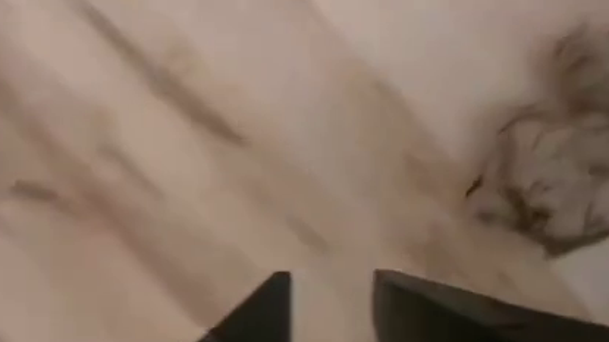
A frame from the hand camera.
true distance the crumpled brown paper wad at pixel (586, 138) to pixel (34, 99) (cm): 24
depth at pixel (34, 99) (cm): 21
measured depth of the crumpled brown paper wad at pixel (586, 138) (cm): 19
straight-line distance pixel (536, 162) to pixel (156, 228) (cm): 17
direct distance pixel (147, 266)–pixel (507, 286) (cm): 16
distance camera to pixel (53, 250) (cm): 22
pixel (53, 250) → pixel (520, 146) length (cm): 22
